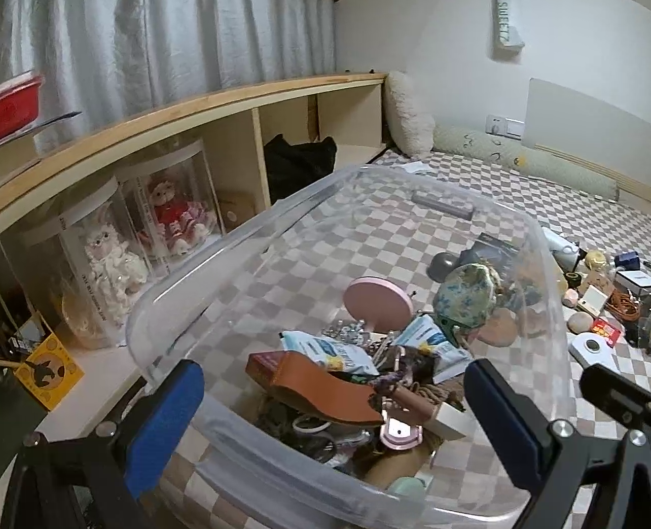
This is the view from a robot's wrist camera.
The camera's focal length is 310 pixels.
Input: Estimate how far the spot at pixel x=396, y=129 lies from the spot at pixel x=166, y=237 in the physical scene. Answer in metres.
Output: 0.897
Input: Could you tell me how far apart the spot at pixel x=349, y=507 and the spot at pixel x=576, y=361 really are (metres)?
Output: 0.492
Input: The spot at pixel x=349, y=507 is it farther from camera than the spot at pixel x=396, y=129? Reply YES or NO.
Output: NO
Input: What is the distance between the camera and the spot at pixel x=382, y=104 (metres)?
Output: 1.027
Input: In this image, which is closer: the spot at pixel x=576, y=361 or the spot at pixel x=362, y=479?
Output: spot at pixel x=362, y=479
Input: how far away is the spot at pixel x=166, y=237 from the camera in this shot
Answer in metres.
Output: 0.499
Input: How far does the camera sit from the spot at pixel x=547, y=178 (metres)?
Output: 0.995
